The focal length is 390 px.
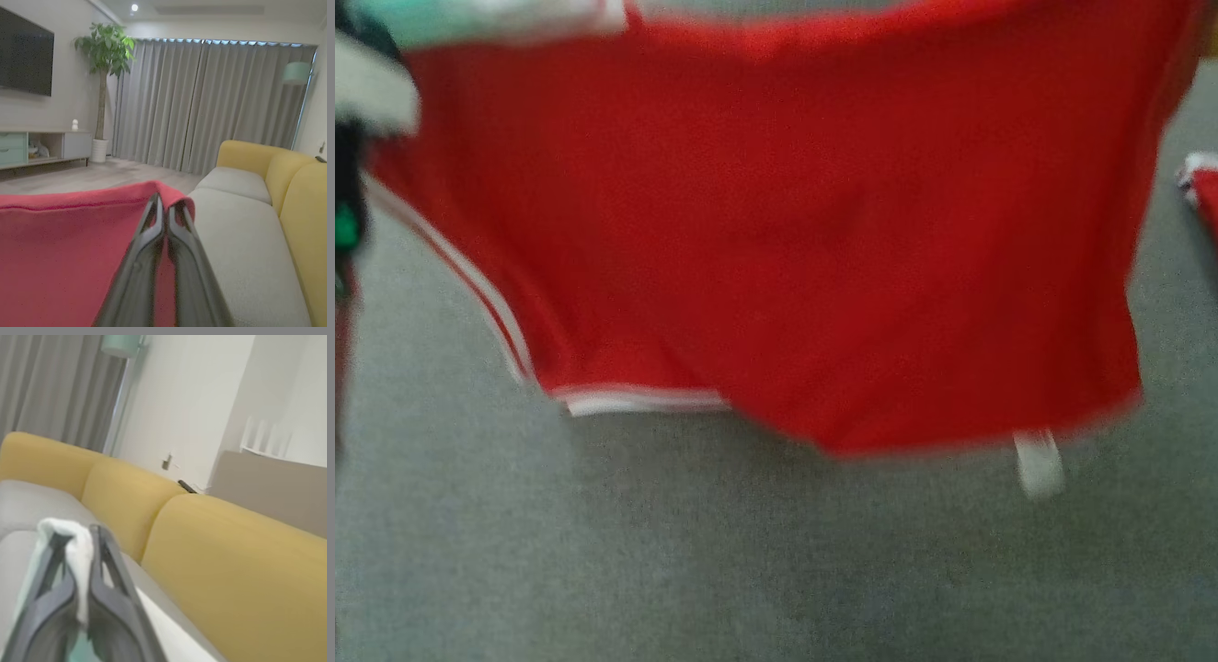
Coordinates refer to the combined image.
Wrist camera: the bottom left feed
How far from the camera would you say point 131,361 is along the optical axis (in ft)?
11.50

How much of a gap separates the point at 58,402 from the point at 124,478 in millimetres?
1690

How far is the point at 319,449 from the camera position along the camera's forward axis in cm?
179.5

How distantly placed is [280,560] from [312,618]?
17.8 centimetres

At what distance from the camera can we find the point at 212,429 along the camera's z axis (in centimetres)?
203.8

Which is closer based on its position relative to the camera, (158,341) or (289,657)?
(289,657)

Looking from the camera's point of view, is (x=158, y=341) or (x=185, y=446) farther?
(x=158, y=341)

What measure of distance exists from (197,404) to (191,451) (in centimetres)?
27.0

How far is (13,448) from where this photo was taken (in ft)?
8.97

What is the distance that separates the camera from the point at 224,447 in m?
1.98

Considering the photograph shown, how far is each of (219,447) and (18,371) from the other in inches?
84.64

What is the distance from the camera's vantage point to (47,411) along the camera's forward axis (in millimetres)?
3416

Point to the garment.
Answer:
(81,549)

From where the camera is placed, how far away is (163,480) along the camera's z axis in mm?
1879

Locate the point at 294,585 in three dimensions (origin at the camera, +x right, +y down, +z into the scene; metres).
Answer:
(0.295, 0.203, 0.976)

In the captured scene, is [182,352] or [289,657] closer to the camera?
[289,657]

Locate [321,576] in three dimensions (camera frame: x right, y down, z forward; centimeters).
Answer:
(34.0, 17.3, 94.7)

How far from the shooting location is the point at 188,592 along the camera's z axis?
1329 millimetres
